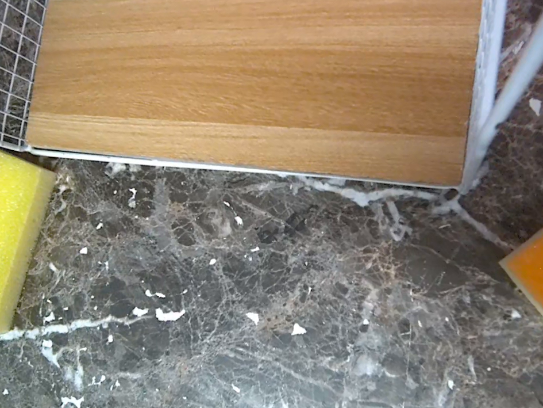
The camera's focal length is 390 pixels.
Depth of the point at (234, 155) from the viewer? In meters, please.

0.230

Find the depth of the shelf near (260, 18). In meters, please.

0.234

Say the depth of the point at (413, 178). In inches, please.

7.5

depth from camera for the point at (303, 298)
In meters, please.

0.217

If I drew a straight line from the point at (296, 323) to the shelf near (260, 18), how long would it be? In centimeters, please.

16.7

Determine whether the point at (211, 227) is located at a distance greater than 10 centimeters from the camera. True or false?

true

